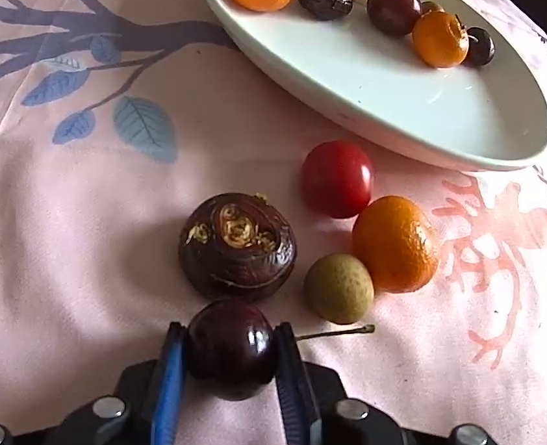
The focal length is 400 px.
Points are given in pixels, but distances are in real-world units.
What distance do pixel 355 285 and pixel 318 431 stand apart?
64 mm

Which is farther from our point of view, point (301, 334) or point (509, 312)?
point (509, 312)

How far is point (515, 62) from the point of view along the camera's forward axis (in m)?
0.264

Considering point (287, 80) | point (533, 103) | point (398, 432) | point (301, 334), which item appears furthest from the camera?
point (533, 103)

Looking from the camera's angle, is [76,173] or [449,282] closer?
[76,173]

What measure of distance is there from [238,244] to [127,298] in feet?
0.139

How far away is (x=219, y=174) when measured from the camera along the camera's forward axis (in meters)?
0.164

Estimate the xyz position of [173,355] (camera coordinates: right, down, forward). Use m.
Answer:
(-0.026, 0.035, 0.099)

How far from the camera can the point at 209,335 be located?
4.19 inches

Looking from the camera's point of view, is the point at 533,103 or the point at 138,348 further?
the point at 533,103

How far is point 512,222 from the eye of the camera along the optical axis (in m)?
0.203

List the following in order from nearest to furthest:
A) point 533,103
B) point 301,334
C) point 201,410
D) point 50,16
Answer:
point 201,410
point 301,334
point 50,16
point 533,103

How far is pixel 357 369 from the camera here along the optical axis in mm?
137

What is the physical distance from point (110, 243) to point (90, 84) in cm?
8.9

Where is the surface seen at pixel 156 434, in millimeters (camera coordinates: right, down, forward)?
(-23, 44, 72)

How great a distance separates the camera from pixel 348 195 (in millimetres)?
154

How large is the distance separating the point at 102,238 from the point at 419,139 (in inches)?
5.18

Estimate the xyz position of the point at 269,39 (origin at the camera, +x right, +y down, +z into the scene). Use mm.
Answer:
(0, -105, 213)

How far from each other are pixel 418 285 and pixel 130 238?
10.8 centimetres

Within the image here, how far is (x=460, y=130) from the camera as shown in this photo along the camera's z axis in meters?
0.222

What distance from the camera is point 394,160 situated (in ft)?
0.647

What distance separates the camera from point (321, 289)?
13.3cm

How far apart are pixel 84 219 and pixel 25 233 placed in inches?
0.92
